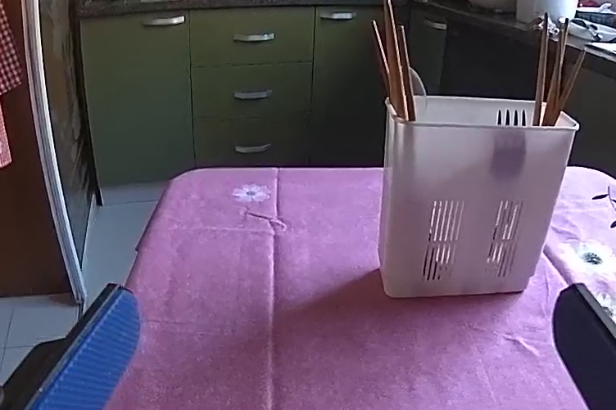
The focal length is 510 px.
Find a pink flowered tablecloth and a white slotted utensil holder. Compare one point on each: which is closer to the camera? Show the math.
Pink flowered tablecloth: pixel (317, 390), depth ≈ 31.3 cm
White slotted utensil holder: pixel (474, 195), depth ≈ 36.7 cm
Compare the depths: 31.3 < 36.7
Closer to the camera: pink flowered tablecloth
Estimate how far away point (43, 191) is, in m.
1.164
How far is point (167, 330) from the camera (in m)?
0.354
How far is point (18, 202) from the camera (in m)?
1.160
